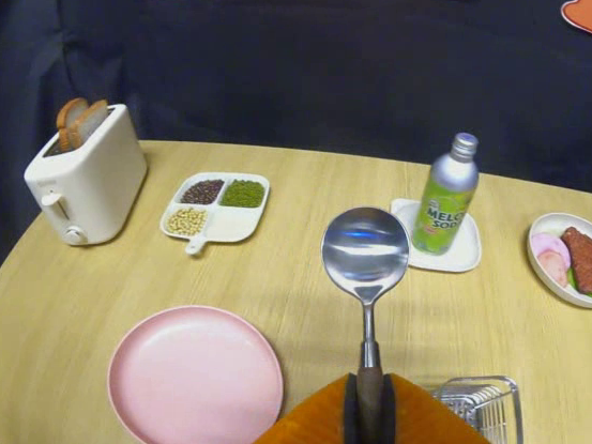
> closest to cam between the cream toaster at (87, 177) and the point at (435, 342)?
point at (435, 342)
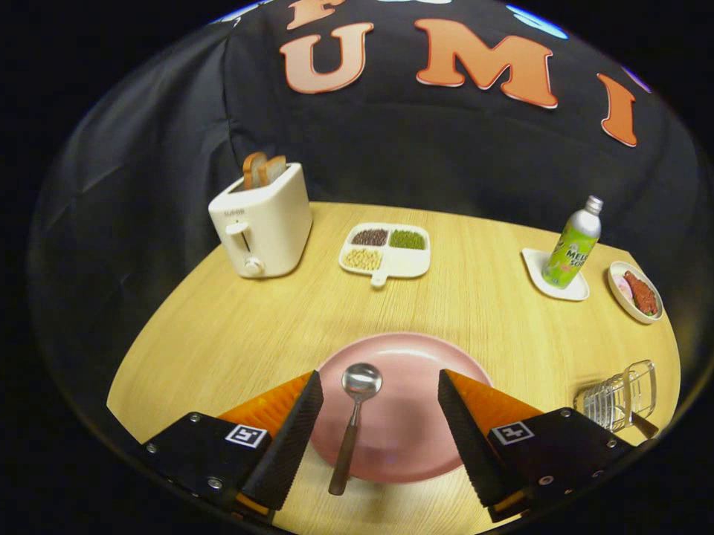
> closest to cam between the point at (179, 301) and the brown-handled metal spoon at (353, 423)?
brown-handled metal spoon at (353, 423)
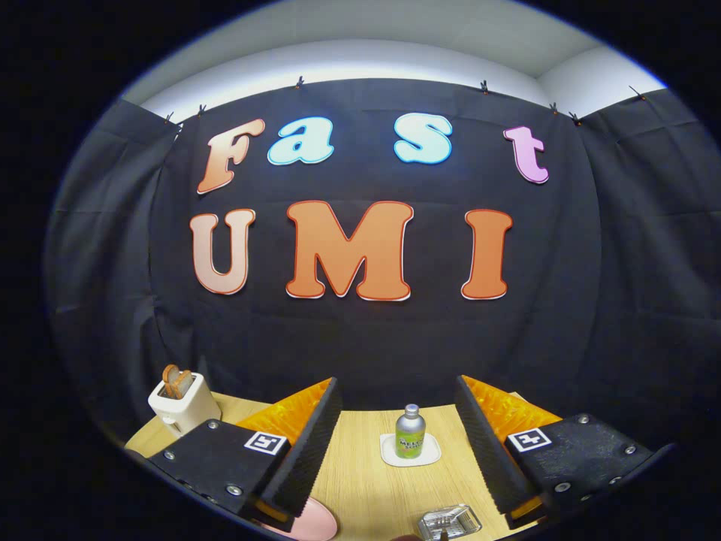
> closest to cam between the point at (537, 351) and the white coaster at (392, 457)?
white coaster at (392, 457)
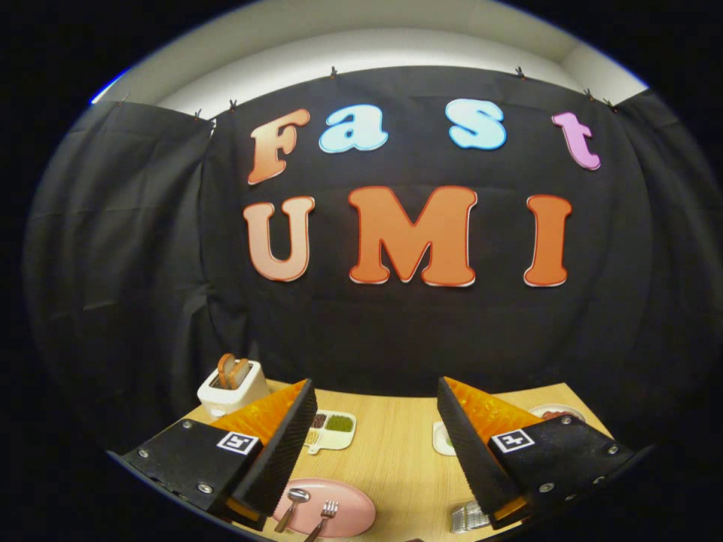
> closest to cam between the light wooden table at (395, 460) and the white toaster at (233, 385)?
light wooden table
